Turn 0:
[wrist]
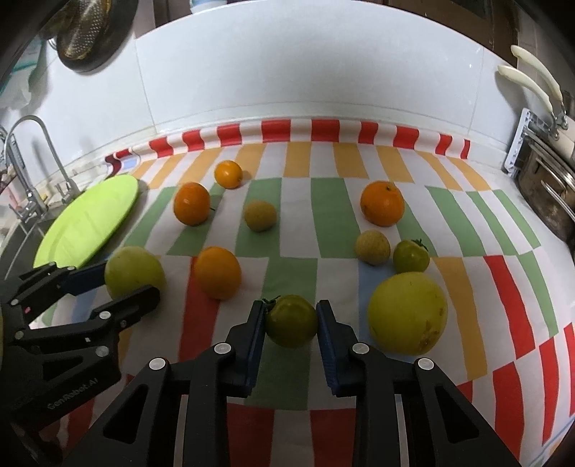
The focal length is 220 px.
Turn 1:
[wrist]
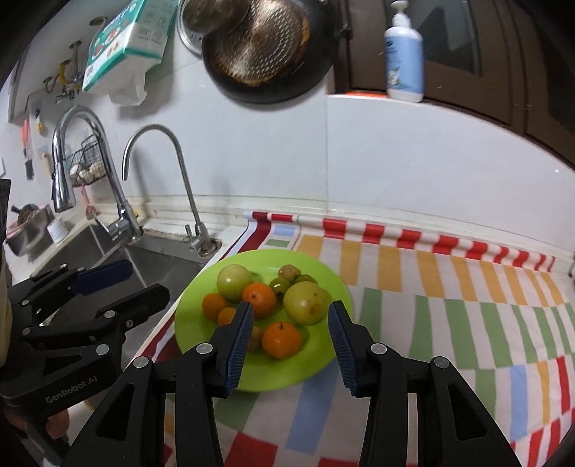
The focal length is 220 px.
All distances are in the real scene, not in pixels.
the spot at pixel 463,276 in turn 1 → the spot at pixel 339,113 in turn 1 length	13 inches
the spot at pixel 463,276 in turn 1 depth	11 inches
